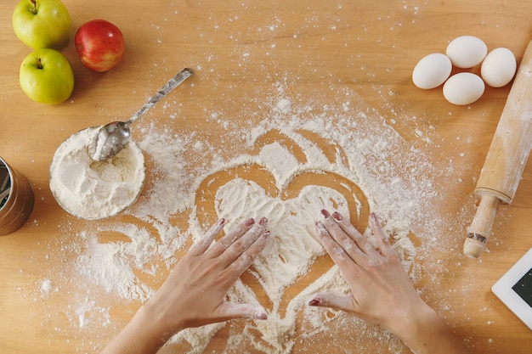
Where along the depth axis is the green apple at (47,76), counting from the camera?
About 921 mm.
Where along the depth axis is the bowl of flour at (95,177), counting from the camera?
About 901 mm.
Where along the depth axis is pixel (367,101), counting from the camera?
About 972 mm.
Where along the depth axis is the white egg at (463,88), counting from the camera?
About 939 mm.
